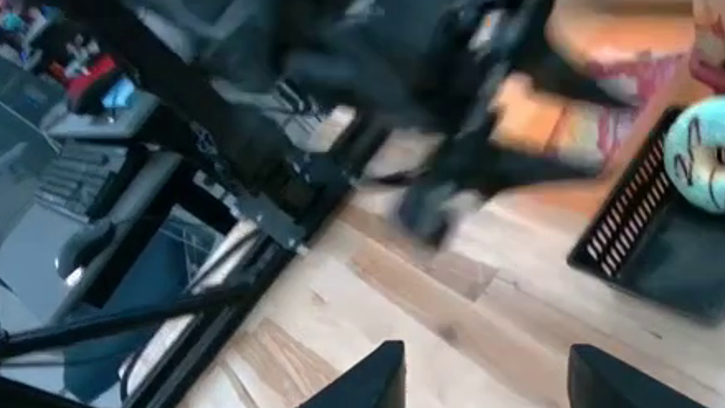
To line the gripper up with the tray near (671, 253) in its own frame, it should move 168 mm to the right and 75 mm down.
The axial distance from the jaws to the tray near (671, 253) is 297 mm.
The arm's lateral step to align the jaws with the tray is 168 mm to the right.
